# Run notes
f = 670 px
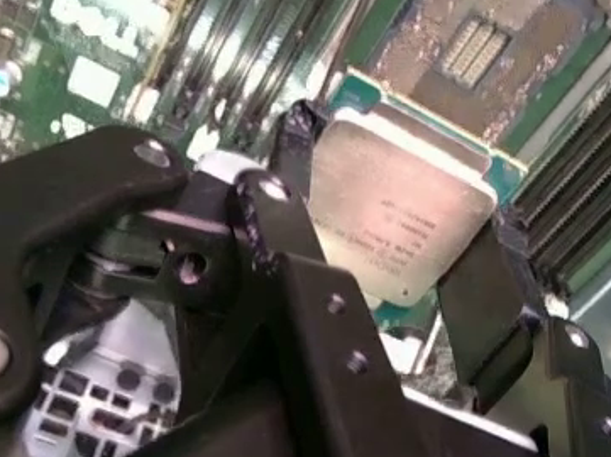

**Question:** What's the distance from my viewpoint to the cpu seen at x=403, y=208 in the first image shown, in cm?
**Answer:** 14.7 centimeters

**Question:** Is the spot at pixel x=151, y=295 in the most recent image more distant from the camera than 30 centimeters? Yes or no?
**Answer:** no

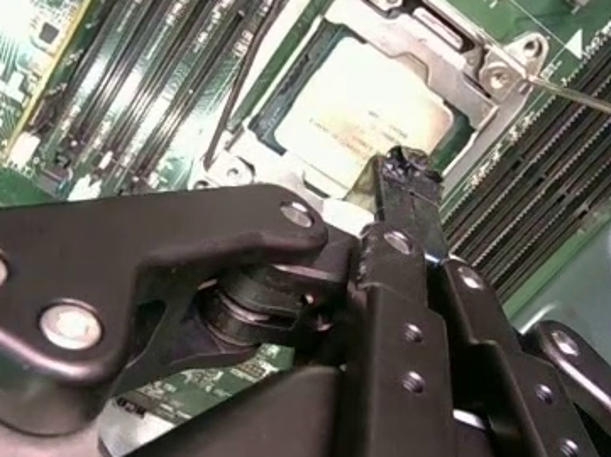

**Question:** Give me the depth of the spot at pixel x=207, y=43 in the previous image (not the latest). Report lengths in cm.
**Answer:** 19.9 centimeters

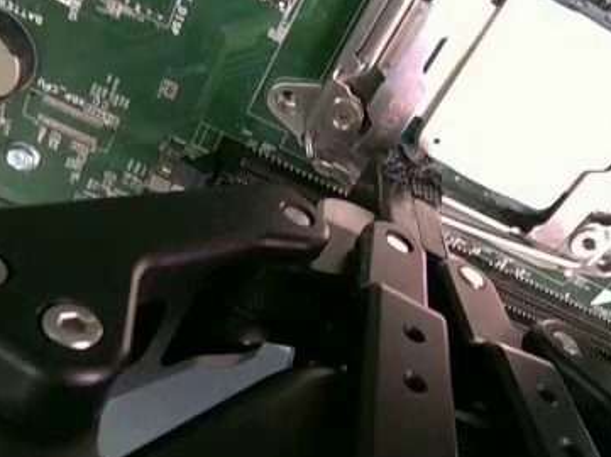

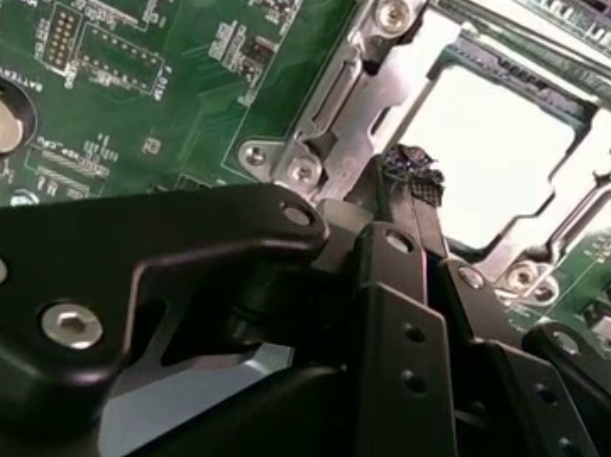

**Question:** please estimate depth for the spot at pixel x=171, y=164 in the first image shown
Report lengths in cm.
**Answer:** 10.6 centimeters

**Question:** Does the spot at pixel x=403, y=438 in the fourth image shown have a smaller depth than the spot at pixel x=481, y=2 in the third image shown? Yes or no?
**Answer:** yes

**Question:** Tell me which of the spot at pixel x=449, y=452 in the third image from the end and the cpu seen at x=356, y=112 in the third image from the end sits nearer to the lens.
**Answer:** the spot at pixel x=449, y=452 in the third image from the end

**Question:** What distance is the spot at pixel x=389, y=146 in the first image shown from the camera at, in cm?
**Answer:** 13.8 centimeters

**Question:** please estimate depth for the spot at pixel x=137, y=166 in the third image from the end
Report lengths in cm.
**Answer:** 20.9 centimeters

